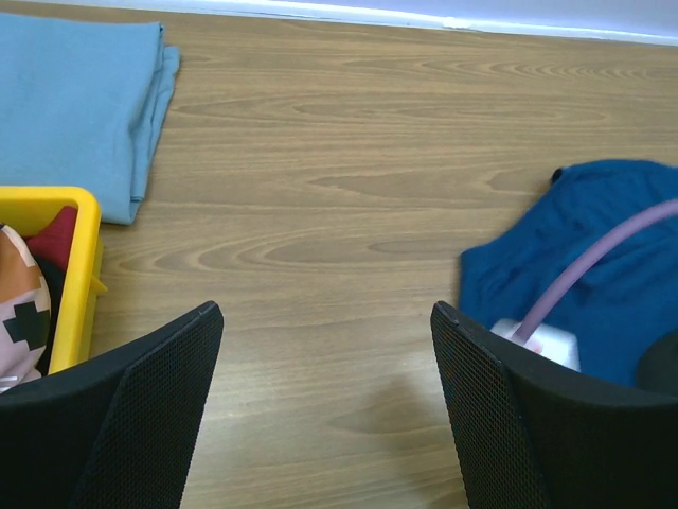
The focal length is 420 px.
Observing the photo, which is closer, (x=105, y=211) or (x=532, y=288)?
(x=105, y=211)

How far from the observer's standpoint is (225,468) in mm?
297

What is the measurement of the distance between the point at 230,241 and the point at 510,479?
1.052 feet

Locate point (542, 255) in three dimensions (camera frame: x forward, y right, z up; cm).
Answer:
(41.0, 20.0, 0.5)

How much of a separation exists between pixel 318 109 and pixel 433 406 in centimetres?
31.7

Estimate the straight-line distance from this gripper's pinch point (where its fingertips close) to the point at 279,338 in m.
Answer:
0.201

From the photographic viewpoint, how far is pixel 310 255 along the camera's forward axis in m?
0.375

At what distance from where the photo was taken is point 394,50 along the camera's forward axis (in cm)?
50.2

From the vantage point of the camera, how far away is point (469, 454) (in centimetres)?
10.8

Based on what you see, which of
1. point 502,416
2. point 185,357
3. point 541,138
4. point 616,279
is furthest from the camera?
point 541,138

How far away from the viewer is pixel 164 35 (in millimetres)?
454

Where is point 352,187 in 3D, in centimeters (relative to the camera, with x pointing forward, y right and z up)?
(41.1, 1.0, 7.2)

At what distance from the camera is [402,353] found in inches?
13.82

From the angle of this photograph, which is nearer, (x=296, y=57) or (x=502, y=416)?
(x=502, y=416)

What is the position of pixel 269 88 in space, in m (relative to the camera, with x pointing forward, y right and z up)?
(0.447, -0.078, 0.185)

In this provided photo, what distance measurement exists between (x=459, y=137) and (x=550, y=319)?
216 mm

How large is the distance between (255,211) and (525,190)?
0.287 meters

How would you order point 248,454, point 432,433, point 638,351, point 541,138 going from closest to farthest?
point 248,454 < point 432,433 < point 638,351 < point 541,138

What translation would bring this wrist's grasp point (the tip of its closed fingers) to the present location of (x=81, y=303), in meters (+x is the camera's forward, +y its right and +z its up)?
(0.120, -0.164, -0.010)

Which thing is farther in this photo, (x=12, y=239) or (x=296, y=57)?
(x=296, y=57)

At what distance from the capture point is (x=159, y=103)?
406 millimetres

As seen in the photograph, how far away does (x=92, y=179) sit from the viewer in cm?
34.4

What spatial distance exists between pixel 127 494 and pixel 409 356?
28.6 cm

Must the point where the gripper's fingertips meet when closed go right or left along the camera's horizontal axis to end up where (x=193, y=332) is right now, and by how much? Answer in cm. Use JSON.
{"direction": "left", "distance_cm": 3.7}

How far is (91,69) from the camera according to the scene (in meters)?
0.387

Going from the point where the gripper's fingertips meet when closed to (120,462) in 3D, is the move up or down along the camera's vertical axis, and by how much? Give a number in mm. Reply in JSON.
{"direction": "down", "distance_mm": 22}

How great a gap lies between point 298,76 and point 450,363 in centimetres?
41.6
